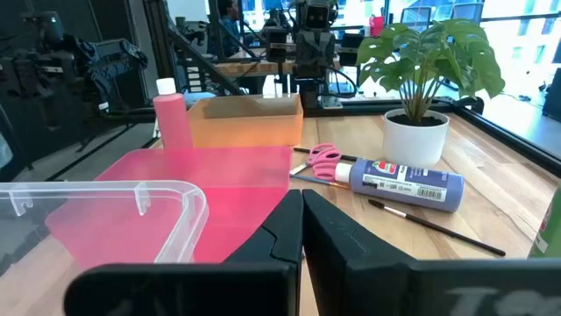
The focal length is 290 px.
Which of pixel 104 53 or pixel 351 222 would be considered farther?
pixel 104 53

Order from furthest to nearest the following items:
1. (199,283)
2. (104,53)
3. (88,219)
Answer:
(104,53)
(88,219)
(199,283)

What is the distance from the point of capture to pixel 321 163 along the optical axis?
0.504 metres

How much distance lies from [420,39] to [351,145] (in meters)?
0.237

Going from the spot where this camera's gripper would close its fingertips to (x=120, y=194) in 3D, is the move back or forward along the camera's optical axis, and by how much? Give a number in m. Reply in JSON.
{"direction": "forward", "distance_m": 0.072}

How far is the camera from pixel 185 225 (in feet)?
0.493

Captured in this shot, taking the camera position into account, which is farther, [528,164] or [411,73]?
[528,164]

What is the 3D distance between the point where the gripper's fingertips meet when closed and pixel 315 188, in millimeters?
339

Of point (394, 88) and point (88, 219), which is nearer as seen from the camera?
point (88, 219)

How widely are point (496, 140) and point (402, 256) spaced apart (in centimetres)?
63.8

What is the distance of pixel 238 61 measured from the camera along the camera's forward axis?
5.983 ft

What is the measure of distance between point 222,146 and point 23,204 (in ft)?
1.362

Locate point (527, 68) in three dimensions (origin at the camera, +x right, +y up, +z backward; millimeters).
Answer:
(3360, 1175, -3833)

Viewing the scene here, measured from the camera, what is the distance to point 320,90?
2.537 feet

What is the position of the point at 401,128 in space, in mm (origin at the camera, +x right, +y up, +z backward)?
(187, 42, -437)

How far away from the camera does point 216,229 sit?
0.370 meters

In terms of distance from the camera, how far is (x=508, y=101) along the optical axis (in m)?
3.397

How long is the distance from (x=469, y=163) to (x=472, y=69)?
0.180m

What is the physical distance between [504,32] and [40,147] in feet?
18.675

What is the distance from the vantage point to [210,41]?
2.086m

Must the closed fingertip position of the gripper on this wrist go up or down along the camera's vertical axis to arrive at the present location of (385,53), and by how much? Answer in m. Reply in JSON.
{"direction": "up", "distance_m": 0.176}

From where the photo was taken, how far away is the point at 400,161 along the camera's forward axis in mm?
462

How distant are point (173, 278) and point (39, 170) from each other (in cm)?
321.7

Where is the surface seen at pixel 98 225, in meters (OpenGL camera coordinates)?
(-0.124, -0.047, -0.195)

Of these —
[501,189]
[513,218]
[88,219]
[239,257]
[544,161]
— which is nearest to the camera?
[239,257]

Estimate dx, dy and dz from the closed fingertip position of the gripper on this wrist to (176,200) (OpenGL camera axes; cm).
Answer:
(-7.3, -0.9, -6.7)

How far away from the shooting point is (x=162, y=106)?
1.469ft
